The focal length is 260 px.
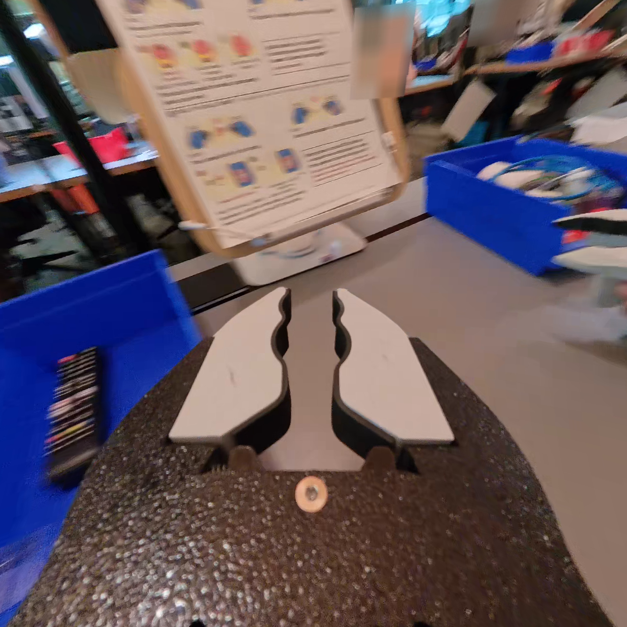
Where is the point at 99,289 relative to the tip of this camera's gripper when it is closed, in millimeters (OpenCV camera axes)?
(-266, -20, 184)

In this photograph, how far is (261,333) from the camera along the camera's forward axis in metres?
0.095

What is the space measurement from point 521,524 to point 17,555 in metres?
0.343

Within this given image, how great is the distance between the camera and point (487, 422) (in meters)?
0.066

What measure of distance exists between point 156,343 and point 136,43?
32.8 centimetres

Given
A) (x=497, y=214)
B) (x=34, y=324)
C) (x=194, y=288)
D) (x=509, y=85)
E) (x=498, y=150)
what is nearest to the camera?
(x=34, y=324)

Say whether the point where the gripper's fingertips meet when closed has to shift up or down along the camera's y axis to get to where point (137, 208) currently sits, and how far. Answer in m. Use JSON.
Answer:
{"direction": "up", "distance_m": 1.002}

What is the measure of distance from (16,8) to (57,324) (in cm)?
438.8

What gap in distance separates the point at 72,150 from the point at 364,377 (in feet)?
2.374

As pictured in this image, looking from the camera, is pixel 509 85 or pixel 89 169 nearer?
pixel 89 169

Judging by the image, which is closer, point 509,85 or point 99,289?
point 99,289

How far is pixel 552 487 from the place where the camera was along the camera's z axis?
20.1 centimetres

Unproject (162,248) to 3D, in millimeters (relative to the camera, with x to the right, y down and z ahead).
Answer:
(-1234, -532, 2148)

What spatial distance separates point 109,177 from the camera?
21.81 inches

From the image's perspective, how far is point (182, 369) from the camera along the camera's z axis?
0.080 m

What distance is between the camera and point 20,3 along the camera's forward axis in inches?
99.18

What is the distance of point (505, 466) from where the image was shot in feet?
0.187

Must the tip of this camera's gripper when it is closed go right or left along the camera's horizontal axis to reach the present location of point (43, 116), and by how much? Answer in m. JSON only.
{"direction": "left", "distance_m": 1.706}

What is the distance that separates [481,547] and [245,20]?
462 millimetres

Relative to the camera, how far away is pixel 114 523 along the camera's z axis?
0.048 m

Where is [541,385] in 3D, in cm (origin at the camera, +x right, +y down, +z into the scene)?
(22.4, 7.1, 25.9)

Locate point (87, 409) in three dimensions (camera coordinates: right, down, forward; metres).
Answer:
(-0.235, 0.099, 0.273)

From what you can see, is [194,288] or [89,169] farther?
[89,169]

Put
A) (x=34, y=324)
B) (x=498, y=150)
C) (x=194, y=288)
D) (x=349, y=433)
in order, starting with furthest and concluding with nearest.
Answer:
(x=498, y=150) → (x=194, y=288) → (x=34, y=324) → (x=349, y=433)

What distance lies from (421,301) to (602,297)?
168 mm

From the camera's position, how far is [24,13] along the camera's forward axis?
95.00 inches

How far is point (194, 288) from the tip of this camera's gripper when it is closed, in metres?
0.369
